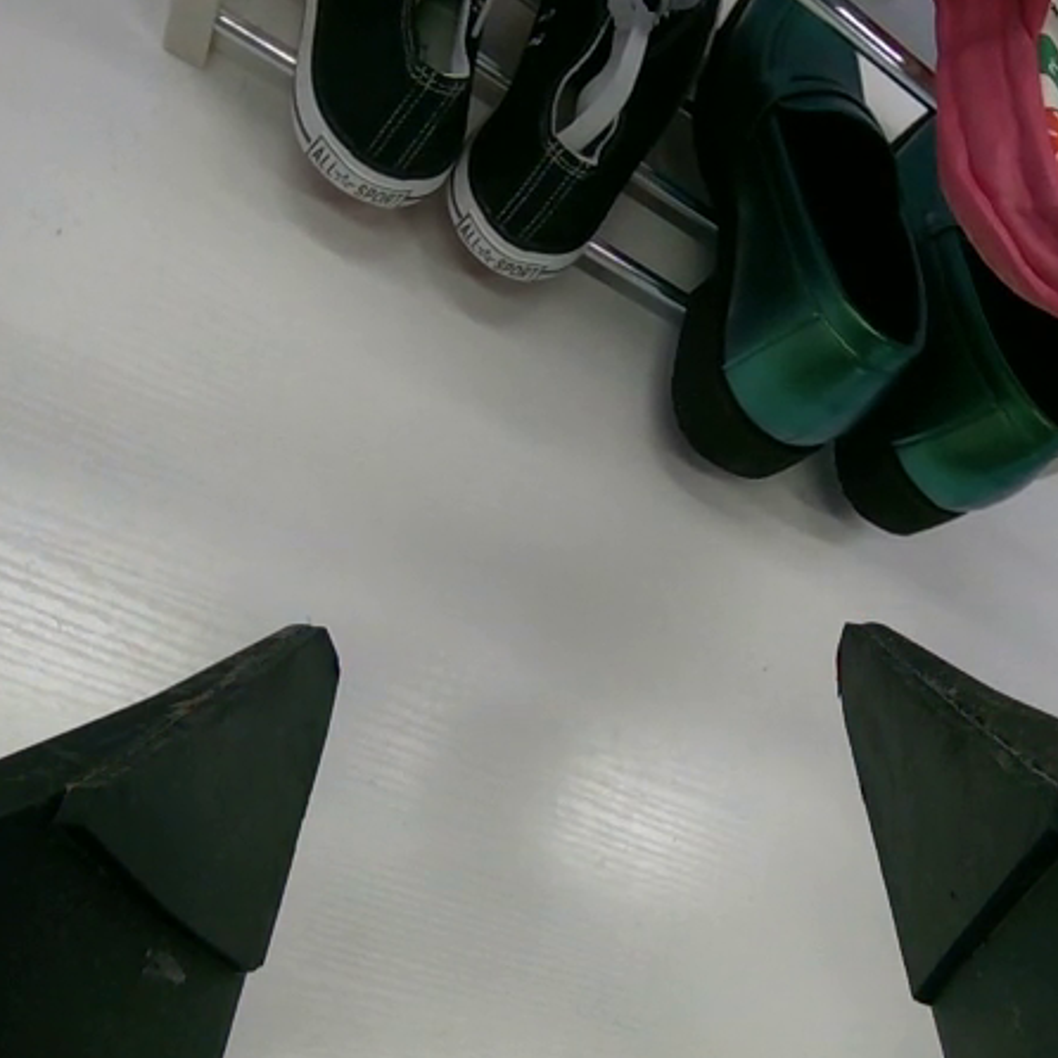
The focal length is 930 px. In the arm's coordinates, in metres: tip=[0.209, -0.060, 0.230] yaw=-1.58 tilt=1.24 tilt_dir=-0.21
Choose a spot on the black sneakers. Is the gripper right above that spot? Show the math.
Black sneakers: at (390, 67)
Going straight down, the gripper lands at: (296, 747)
Gap right in the picture ≈ -0.009 m (as if seen from straight overhead; perspective puts the point's pixel right of the landing spot)
Gap up in the picture ≈ 0.223 m
Picture right, in the arm's axes = (cos(yaw), sin(yaw)) = (cos(-1.58), sin(-1.58)) = (-0.009, -1.000)
Picture up, in the arm's axes = (-sin(yaw), cos(yaw)) = (1.000, -0.009)
Move = gap right × picture right + gap up × picture up = -0.009 × (-0.009, -1.000) + 0.223 × (1.000, -0.009) = (0.223, 0.007) m
Target = tip + move = (0.209, -0.060) + (0.223, 0.007) = (0.432, -0.053) m
Length of the move = √(0.223² + 0.007²) = 0.223 m
Lined up (within 0.02 m)? 0.223 ≥ 0.02, so no
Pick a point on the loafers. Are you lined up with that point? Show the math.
Loafers: at (817, 316)
Going straight down, the gripper lands at: (296, 747)
Gap right in the picture ≈ 0.156 m
Gap up in the picture ≈ 0.159 m
Picture right, in the arm's axes = (cos(yaw), sin(yaw)) = (cos(-1.58), sin(-1.58)) = (-0.009, -1.000)
Picture up, in the arm's axes = (-sin(yaw), cos(yaw)) = (1.000, -0.009)
Move = gap right × picture right + gap up × picture up = 0.156 × (-0.009, -1.000) + 0.159 × (1.000, -0.009) = (0.158, -0.157) m
Target = tip + move = (0.209, -0.060) + (0.158, -0.157) = (0.367, -0.217) m
Length of the move = √(0.158² + (-0.157)²) = 0.223 m
Lined up (within 0.02 m)? 0.223 ≥ 0.02, so no
